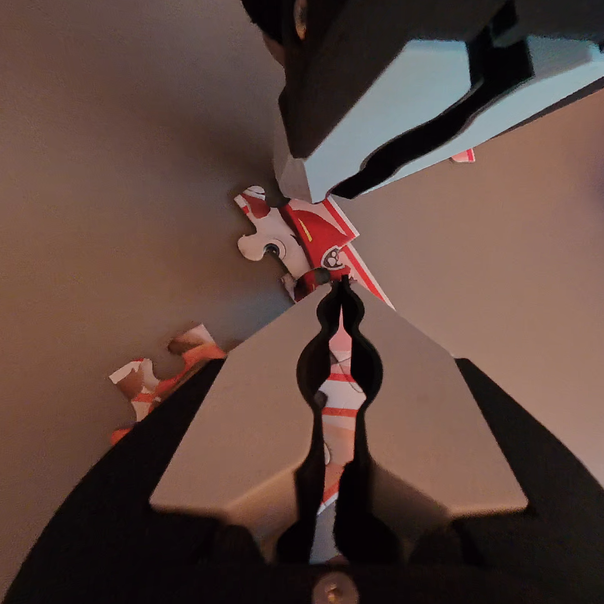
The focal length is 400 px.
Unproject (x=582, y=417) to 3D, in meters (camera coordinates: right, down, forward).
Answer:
(0.129, 0.053, 0.167)

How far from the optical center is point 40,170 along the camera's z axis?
146 millimetres

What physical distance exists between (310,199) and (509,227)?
108mm

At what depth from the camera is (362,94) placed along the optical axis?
7.2 centimetres

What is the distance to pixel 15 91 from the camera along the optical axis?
5.92 inches

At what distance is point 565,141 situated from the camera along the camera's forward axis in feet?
0.676

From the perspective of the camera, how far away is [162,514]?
0.208 feet

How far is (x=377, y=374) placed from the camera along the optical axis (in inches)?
3.63

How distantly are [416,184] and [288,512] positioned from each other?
151 millimetres

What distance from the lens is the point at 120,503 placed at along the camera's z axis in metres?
0.065

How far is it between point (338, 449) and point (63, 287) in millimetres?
107

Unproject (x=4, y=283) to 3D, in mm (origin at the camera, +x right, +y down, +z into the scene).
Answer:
(-91, -5, 135)

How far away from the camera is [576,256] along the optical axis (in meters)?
0.189

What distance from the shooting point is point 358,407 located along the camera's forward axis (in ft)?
0.484

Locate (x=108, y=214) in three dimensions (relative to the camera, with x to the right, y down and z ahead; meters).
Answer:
(-0.065, -0.029, 0.147)
